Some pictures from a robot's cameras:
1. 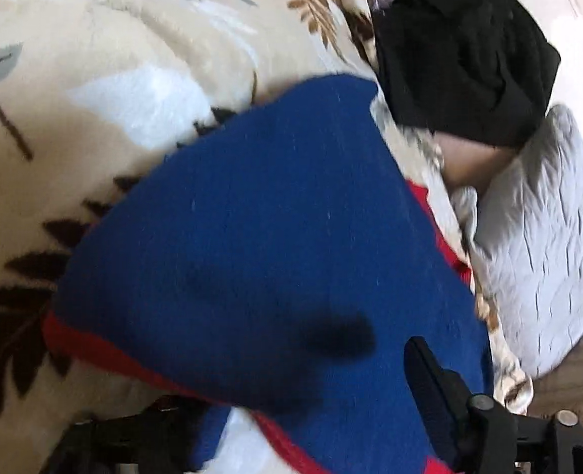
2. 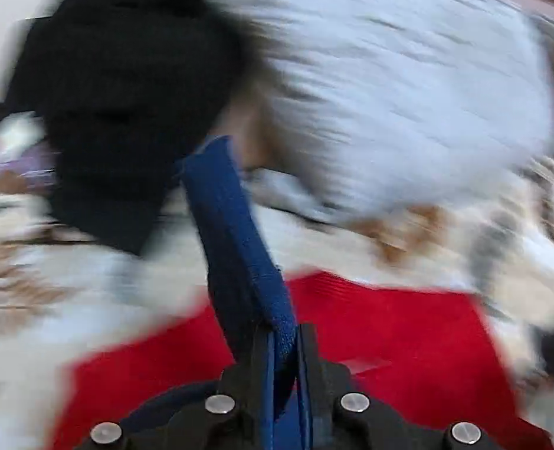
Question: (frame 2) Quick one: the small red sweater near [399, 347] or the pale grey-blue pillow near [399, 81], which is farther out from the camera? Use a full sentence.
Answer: Looking at the pale grey-blue pillow near [399, 81] and the small red sweater near [399, 347], the one further back is the pale grey-blue pillow.

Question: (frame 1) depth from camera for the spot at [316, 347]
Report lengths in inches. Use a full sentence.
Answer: The image puts the spot at [316, 347] at a depth of 4.9 inches.

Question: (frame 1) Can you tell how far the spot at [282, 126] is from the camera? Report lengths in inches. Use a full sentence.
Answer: Relative to the camera, the spot at [282, 126] sits at a depth of 5.8 inches.

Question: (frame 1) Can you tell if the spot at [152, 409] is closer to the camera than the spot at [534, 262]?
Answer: Yes.

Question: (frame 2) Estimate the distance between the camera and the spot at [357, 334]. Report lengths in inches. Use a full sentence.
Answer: The depth of the spot at [357, 334] is 12.5 inches.

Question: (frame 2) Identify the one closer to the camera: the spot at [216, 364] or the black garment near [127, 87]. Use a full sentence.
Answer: Between the spot at [216, 364] and the black garment near [127, 87], the one more in the foreground is the spot at [216, 364].

